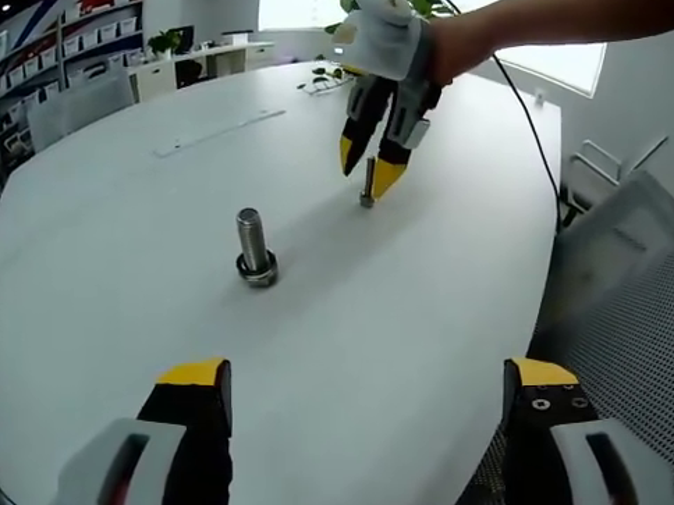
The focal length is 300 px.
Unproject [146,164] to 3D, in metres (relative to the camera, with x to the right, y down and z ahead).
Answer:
(-0.324, -0.142, 0.407)

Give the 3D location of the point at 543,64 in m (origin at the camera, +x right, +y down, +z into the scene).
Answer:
(1.605, -1.467, 1.532)

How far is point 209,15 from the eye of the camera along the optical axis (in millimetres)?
3353

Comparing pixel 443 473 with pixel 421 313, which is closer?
pixel 443 473

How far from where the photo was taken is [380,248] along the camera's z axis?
0.287m

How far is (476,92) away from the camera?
105.0 cm

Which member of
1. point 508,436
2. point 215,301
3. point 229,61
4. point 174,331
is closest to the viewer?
point 508,436

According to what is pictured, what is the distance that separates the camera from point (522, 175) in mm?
447

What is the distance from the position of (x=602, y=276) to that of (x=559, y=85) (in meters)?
2.315

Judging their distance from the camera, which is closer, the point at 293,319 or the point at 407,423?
the point at 407,423

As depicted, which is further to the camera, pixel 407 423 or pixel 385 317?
pixel 385 317

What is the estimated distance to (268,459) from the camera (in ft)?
0.474

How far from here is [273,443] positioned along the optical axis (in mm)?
153

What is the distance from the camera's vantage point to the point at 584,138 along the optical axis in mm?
1561

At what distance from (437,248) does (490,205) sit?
141 mm

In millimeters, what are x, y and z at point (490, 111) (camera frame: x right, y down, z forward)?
(496, -455, 785)

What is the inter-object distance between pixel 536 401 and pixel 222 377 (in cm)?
10.9

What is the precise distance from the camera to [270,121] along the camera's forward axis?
54.7cm

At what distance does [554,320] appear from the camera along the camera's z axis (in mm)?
228

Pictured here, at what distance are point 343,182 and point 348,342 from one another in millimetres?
227

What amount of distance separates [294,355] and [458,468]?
139 millimetres

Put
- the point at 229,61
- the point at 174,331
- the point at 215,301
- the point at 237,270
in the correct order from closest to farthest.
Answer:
1. the point at 174,331
2. the point at 215,301
3. the point at 237,270
4. the point at 229,61

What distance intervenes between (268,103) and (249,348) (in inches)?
24.66
